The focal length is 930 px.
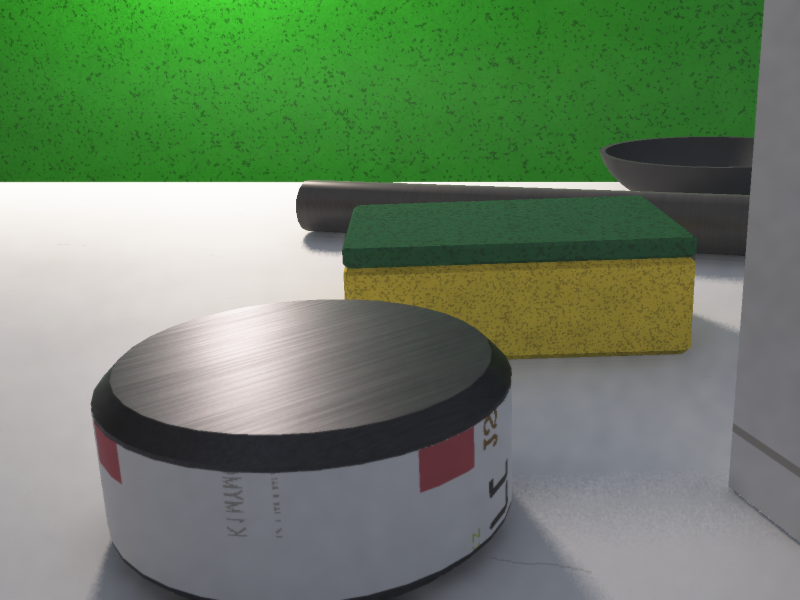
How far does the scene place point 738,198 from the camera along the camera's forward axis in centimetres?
37.7

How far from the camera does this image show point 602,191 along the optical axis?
0.40 m

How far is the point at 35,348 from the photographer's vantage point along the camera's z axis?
12.11 inches

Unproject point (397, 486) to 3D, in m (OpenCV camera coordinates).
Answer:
(0.000, 0.032, 0.158)

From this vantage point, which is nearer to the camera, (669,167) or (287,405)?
(287,405)

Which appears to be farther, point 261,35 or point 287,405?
point 261,35

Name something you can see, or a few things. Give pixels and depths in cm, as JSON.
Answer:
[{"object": "sponge", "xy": [534, 271], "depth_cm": 27.2}]

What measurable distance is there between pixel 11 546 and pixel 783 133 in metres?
0.17

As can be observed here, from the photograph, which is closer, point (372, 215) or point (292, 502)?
point (292, 502)

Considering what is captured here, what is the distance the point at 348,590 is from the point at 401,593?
1.2 centimetres

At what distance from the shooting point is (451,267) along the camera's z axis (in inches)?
10.74

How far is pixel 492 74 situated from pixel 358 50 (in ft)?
0.40

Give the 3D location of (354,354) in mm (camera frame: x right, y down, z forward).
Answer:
(-9, 11, 190)

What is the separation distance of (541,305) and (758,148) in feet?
0.34

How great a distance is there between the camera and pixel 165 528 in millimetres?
162

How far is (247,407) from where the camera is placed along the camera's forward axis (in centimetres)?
16.6

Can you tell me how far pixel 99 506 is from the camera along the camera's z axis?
0.20 m

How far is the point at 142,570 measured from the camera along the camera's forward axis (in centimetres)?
17.0
